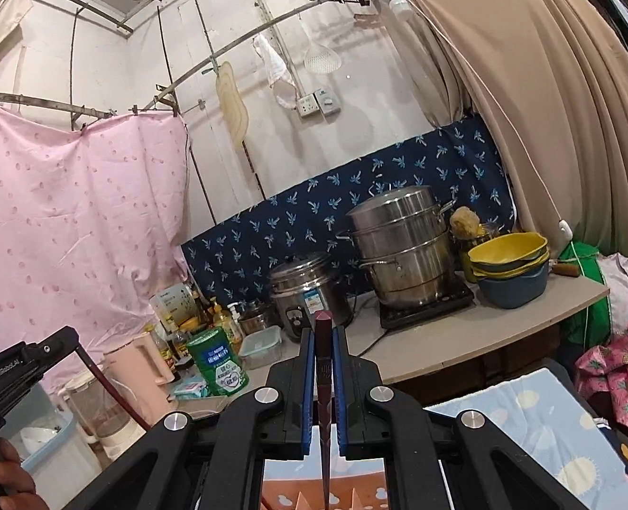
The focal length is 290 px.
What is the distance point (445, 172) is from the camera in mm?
1033

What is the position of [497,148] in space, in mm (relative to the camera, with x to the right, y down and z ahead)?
(669, -398, 877)

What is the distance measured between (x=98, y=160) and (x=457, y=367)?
147.5 cm

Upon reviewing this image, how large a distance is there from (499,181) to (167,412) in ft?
4.36

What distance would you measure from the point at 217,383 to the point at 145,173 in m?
0.93

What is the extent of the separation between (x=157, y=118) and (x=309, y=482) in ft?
4.83

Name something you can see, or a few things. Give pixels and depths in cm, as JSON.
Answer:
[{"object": "blue patterned cloth", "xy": [536, 425], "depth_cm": 29.9}]

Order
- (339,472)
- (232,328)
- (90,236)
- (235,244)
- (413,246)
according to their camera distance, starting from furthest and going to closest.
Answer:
(235,244) → (232,328) → (90,236) → (413,246) → (339,472)

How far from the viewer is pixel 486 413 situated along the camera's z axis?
1.269 ft

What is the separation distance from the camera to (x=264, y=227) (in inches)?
48.03

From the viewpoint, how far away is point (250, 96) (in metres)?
1.24

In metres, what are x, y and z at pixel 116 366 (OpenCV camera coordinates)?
(-0.535, 0.294, 0.620)

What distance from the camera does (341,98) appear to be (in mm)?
1170

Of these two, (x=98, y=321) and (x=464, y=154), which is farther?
(x=464, y=154)

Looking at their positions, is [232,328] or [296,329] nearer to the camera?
[296,329]

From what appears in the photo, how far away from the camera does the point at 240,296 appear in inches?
53.06

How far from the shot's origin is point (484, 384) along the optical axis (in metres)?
0.69

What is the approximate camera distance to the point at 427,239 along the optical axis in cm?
75.1
